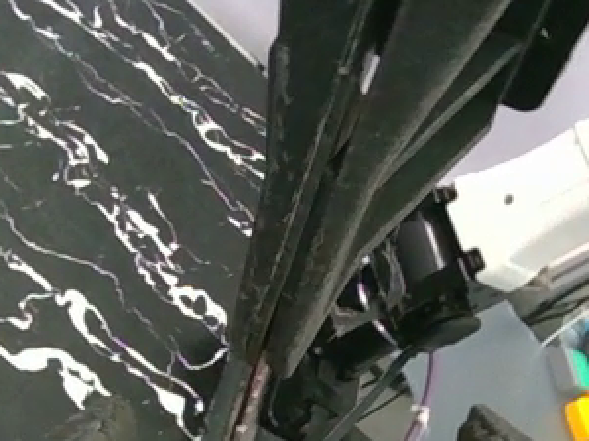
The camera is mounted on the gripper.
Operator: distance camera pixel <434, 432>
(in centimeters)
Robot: 64.5
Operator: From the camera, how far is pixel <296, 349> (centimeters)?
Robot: 15.2
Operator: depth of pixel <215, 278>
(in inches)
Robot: 22.2
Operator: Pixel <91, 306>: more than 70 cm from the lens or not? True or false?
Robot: false
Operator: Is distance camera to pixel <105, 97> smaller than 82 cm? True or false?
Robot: true
